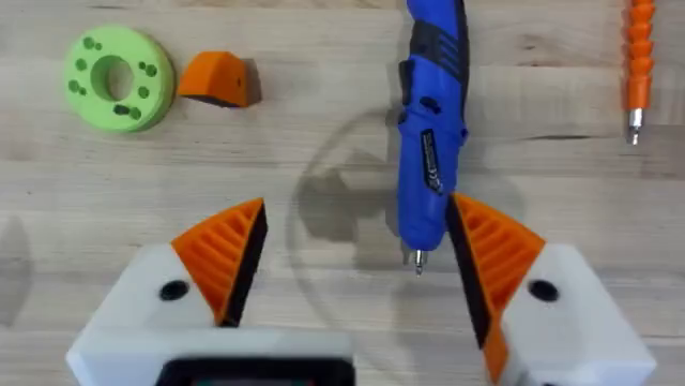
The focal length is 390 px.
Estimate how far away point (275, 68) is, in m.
0.342
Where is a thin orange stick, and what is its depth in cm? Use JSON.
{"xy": [639, 59], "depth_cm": 31.3}
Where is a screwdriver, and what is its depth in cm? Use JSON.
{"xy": [430, 128], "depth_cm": 29.9}
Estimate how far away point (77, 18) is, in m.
0.348
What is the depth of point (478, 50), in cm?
33.1
